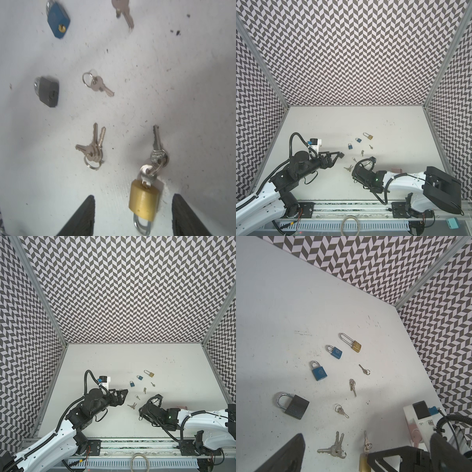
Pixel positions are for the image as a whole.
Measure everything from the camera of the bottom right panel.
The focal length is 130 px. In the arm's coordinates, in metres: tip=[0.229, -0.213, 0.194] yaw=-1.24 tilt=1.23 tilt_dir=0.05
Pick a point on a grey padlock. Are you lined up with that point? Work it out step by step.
Grey padlock: at (296, 406)
Where the gripper would land, going straight down: (293, 461)
Error right in the picture ≈ -0.021 m (measured parallel to the ground, though from here the point appears right of the landing spot)
Error up in the picture ≈ 0.072 m
Picture right, in the arm's axes = (cos(yaw), sin(yaw)) = (cos(-1.24), sin(-1.24)) = (0.325, -0.946)
Picture up, in the arm's axes = (-sin(yaw), cos(yaw)) = (0.946, 0.325)
Move = error right · picture right + error up · picture up = -0.021 · (0.325, -0.946) + 0.072 · (0.946, 0.325) = (0.061, 0.043) m
Goal = tip + move = (0.229, -0.213) + (0.061, 0.043) = (0.290, -0.170) m
Length of the move = √(0.061² + 0.043²) = 0.075 m
Lined up (within 0.02 m)? 0.075 ≥ 0.02, so no
